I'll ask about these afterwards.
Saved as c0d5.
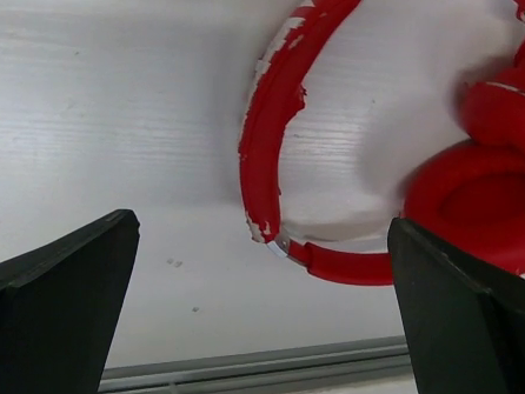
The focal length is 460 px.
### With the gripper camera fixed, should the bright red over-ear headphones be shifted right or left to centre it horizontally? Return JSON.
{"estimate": "left"}

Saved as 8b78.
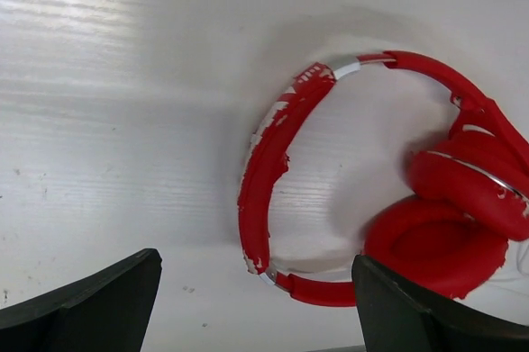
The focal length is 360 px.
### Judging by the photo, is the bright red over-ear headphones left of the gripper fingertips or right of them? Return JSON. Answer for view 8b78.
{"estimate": "right"}

